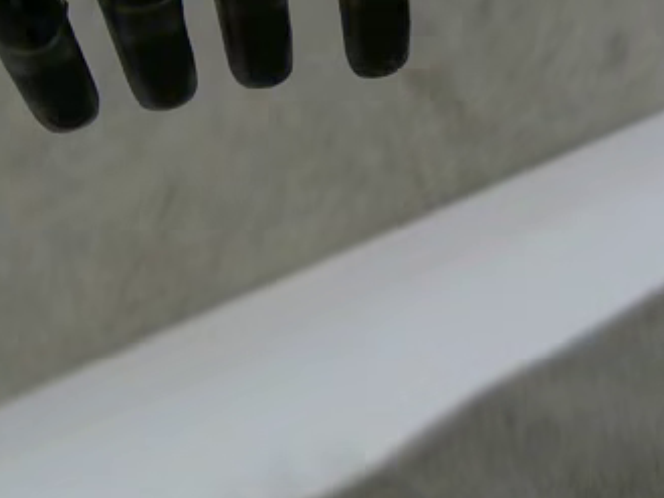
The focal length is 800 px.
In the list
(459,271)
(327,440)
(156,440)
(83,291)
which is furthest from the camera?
(83,291)

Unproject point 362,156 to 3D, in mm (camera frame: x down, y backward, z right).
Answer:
(-78, -687, 27)

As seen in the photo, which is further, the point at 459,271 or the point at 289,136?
the point at 289,136

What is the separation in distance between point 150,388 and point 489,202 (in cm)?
32.1

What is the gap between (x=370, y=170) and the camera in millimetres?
691

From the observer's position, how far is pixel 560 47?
718mm

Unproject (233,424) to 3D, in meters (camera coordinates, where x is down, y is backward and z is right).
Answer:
(0.102, -0.456, -0.057)

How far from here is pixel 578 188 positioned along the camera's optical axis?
0.634m

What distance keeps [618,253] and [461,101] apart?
0.849 feet

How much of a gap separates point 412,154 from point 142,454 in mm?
360

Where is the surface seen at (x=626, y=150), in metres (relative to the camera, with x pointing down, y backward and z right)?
(-0.086, -0.680, 0.256)

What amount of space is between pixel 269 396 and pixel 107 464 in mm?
102

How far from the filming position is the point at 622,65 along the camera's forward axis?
2.417 feet

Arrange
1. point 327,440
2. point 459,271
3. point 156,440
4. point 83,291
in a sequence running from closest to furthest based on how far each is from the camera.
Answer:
point 327,440 < point 156,440 < point 459,271 < point 83,291

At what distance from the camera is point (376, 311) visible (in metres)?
0.539

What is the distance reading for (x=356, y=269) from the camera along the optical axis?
63.9 centimetres

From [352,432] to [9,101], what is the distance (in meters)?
0.380

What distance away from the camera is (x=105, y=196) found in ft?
2.098

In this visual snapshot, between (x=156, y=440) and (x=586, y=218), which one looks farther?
(x=586, y=218)

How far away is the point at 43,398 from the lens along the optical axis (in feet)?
2.040

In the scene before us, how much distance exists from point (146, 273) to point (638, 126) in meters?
0.465

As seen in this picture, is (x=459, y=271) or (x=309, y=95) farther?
(x=309, y=95)

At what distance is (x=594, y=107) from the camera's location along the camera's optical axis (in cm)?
73.6
